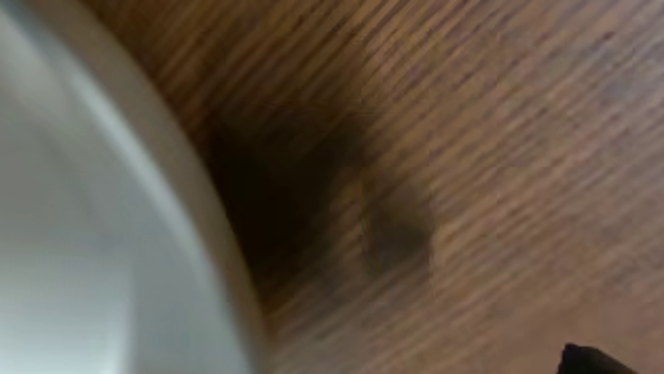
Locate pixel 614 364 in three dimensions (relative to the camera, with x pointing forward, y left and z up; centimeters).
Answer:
(9.2, -3.4, -2.1)

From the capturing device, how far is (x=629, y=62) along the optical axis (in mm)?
111

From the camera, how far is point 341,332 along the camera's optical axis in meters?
0.138

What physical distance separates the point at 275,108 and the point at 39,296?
6.8 cm

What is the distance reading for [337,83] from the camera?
0.117 m

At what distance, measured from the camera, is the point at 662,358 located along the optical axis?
133 millimetres

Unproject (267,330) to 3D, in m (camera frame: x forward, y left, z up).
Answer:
(0.140, 0.013, -0.029)

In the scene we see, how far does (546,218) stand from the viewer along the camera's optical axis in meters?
0.123

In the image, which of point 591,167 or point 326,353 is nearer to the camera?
point 591,167

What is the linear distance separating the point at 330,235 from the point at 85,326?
0.188 feet

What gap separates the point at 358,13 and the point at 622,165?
0.049m

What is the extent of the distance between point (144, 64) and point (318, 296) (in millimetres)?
55

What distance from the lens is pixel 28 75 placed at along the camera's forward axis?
0.113 meters

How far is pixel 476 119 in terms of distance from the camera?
0.385ft

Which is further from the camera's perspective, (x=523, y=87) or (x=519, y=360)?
(x=519, y=360)

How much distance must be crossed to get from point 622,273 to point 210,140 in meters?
0.074

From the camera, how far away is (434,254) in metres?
0.129

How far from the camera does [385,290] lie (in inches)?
5.24

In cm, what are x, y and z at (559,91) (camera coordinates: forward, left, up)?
(11.4, -3.5, 1.5)

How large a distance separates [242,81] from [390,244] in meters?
0.040
